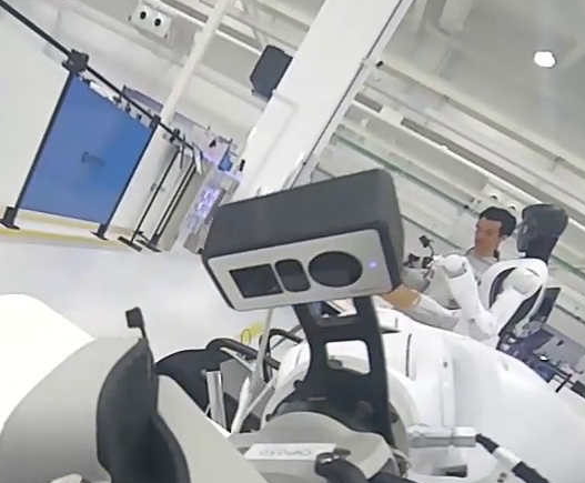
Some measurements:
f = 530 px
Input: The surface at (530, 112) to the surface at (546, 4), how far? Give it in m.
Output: 0.883
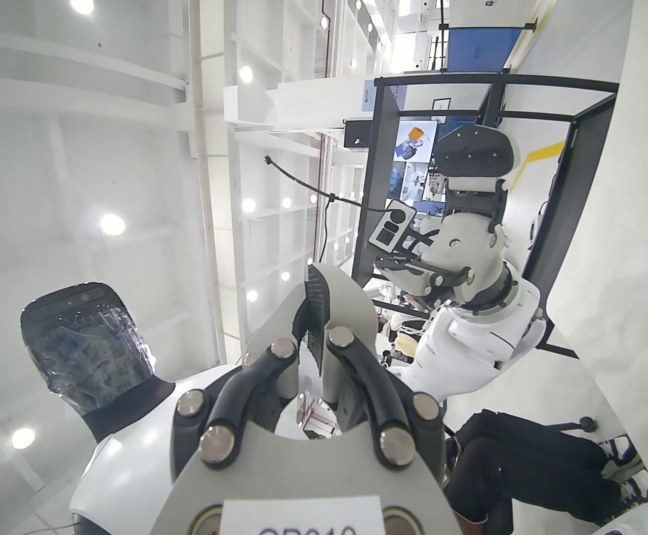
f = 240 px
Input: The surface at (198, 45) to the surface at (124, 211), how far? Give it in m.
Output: 1.838
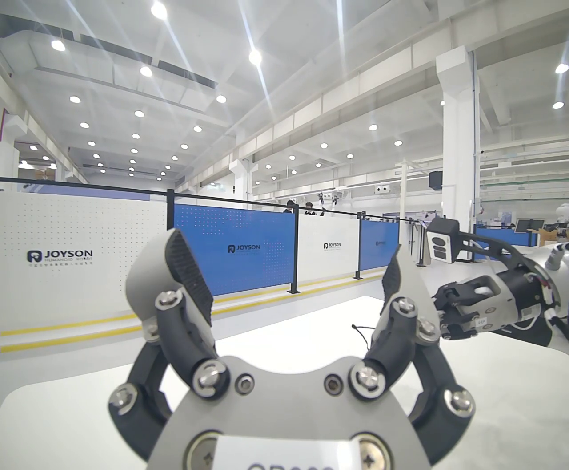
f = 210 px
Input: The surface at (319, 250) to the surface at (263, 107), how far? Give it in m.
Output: 4.874
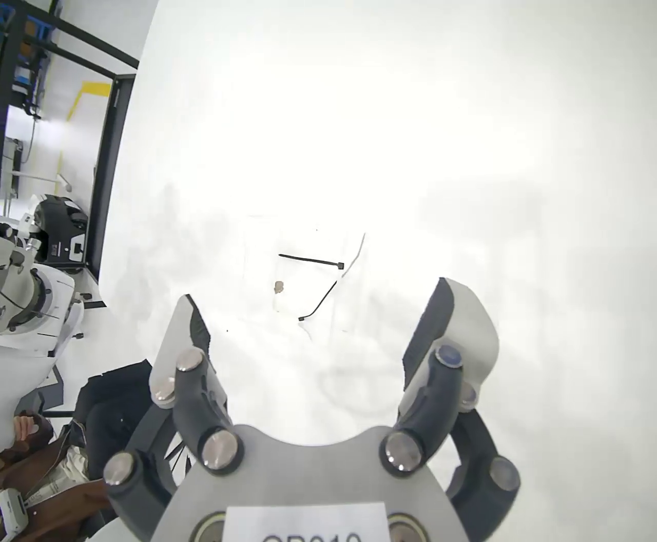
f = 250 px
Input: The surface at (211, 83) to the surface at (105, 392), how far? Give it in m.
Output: 0.985
